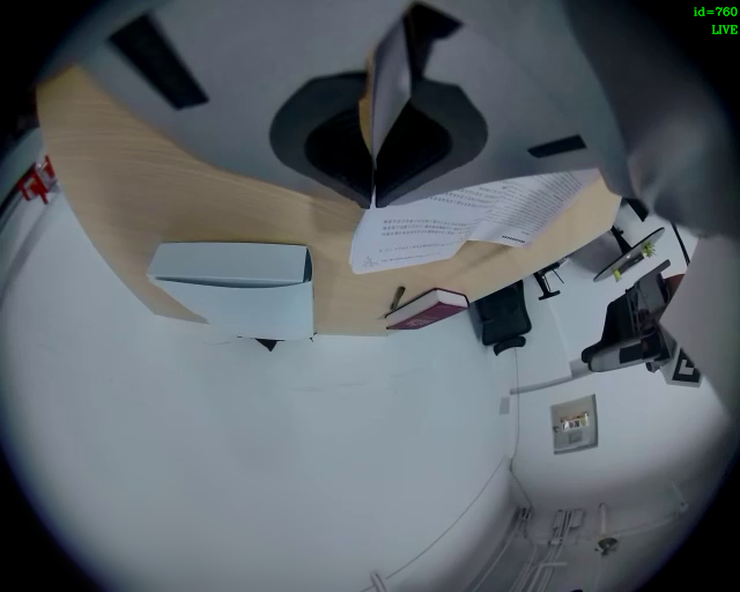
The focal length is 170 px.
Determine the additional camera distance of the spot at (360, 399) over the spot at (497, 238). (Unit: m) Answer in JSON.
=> {"result_m": 0.435}
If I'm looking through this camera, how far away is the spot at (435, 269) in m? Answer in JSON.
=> {"result_m": 0.341}
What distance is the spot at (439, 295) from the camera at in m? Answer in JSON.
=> {"result_m": 0.412}
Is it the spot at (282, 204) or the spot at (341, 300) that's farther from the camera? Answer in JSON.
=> {"result": "spot at (341, 300)"}
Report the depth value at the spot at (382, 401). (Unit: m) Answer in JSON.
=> {"result_m": 0.726}
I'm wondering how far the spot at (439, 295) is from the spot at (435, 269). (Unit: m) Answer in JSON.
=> {"result_m": 0.097}
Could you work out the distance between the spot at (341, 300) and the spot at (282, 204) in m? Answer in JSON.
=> {"result_m": 0.276}
